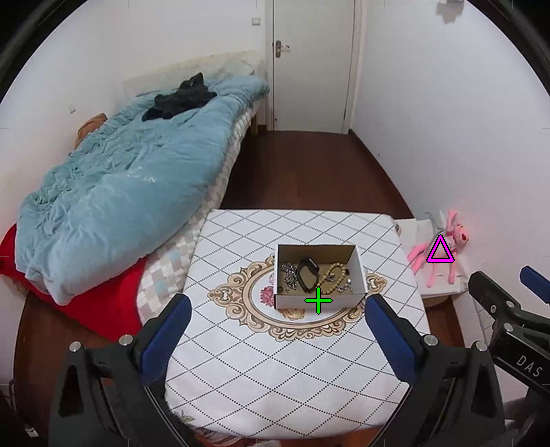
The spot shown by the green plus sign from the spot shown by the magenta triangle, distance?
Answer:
About 29.1 inches apart.
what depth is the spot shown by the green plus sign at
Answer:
Around 14.7 inches.
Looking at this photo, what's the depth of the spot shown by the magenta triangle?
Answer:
It's roughly 28.6 inches from the lens.
